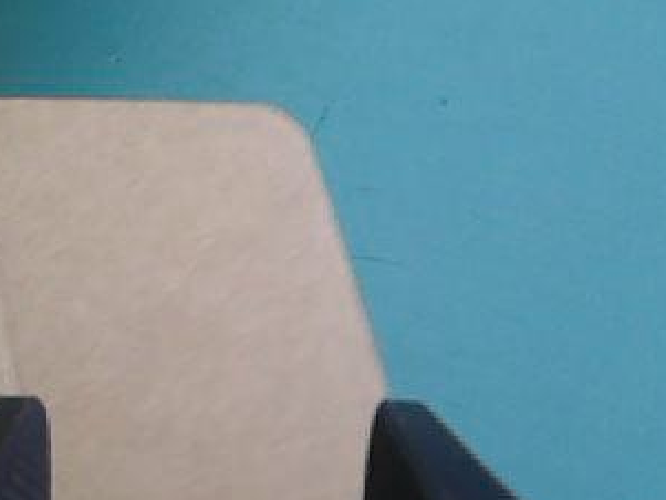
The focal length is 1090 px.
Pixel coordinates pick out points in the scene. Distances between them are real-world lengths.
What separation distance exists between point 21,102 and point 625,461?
199 mm

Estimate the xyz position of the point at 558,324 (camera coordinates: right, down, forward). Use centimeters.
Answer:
(6.3, 2.1, 32.2)

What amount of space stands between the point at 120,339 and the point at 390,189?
0.298 feet

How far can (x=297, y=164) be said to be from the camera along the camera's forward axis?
325mm

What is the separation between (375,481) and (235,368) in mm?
191

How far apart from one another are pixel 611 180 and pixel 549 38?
4.8 centimetres

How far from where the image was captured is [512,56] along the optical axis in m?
0.344

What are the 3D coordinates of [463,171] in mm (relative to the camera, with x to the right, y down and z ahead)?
(38, -24, 331)

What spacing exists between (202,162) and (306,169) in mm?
31

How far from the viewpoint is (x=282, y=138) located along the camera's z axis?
32.7 cm

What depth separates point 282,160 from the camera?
32.5 cm

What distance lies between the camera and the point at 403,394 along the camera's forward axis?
0.311 meters

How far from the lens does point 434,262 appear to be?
32.2cm

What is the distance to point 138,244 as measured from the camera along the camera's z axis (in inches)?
12.28

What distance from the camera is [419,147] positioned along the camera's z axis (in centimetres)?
33.2

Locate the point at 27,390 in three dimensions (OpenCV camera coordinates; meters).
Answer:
(-0.084, 0.039, 0.297)

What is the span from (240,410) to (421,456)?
0.201 meters

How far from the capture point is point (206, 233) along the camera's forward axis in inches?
12.42
